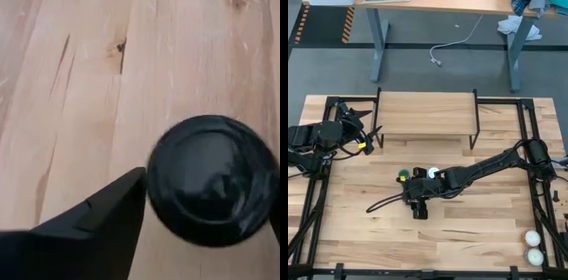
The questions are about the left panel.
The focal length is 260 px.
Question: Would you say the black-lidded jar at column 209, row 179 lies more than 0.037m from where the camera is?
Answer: Yep

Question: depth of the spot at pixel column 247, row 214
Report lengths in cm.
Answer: 7.6

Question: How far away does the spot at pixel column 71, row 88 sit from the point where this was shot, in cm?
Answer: 22.8

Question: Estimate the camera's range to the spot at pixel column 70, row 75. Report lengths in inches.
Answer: 9.2

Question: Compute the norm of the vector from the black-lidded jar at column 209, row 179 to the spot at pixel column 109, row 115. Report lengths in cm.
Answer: 14.6

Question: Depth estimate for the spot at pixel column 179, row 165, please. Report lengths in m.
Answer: 0.084

